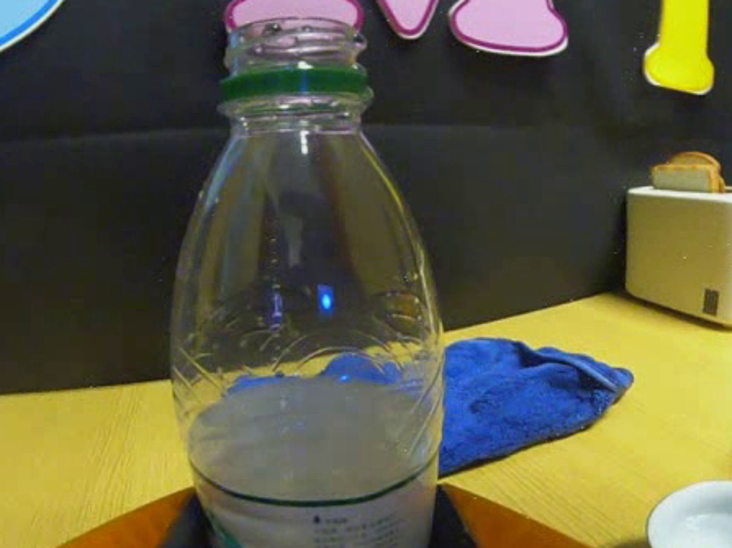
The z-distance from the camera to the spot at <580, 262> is 63.4 centimetres.
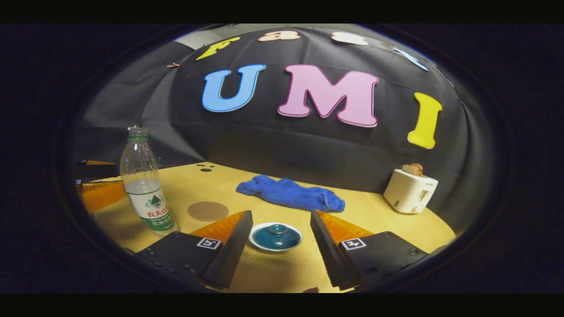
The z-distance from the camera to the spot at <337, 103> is 38.6 centimetres.
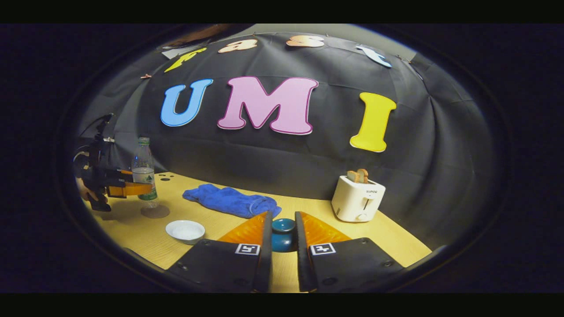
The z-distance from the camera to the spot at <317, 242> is 7.7 centimetres.
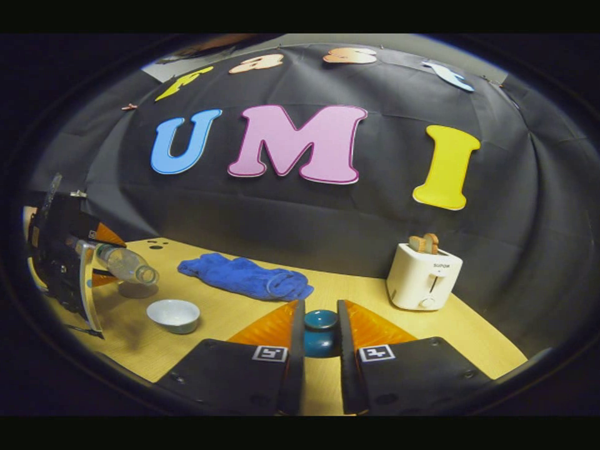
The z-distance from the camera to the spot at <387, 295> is 40.6 centimetres.
